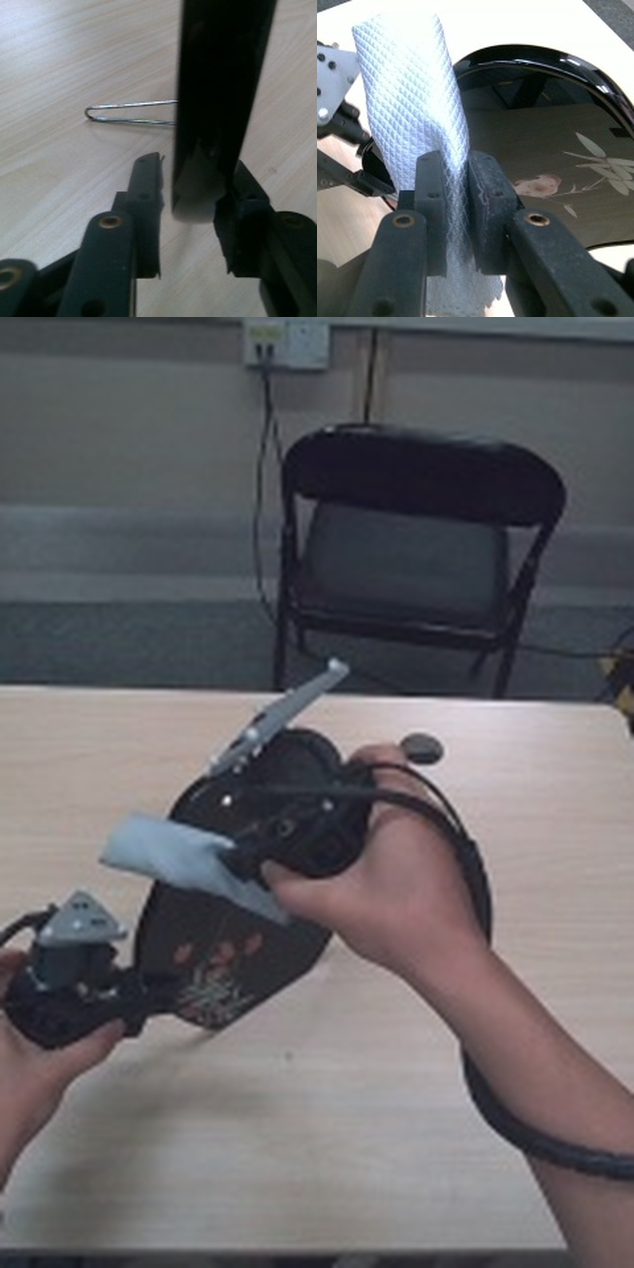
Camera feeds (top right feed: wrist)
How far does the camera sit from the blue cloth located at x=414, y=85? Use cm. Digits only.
9.6
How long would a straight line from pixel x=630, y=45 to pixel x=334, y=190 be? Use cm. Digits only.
154.2
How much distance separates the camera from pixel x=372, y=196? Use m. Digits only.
0.236
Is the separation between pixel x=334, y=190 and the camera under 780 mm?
Yep
